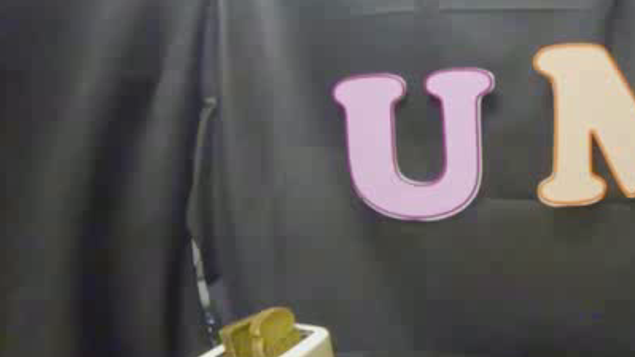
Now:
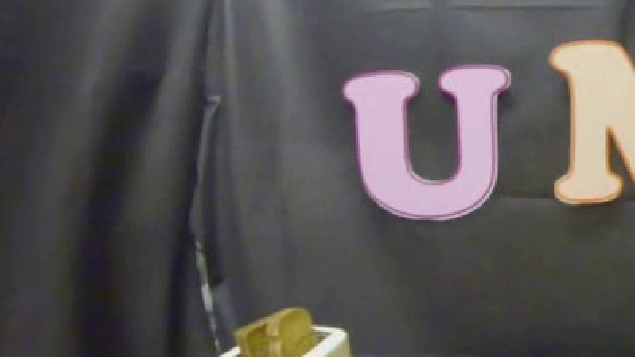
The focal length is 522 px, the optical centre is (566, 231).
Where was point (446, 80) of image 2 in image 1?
[432, 83]
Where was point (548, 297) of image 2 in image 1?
[532, 298]
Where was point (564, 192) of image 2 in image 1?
[547, 194]
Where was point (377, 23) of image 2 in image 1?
[367, 26]
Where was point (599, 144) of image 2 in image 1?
[582, 147]
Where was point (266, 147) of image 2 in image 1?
[259, 149]
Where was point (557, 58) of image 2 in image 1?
[542, 61]
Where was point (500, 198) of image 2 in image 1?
[486, 200]
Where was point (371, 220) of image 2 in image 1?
[361, 221]
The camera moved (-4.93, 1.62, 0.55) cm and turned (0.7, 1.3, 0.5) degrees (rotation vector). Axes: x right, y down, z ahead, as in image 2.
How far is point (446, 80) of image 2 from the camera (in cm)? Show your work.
In image 1: (432, 83)
Lens distortion: too large to triangulate
Depth by eye ≈ 88.9 cm
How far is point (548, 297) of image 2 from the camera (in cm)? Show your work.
In image 1: (532, 298)
Lens distortion: too large to triangulate
Depth by eye ≈ 93.5 cm
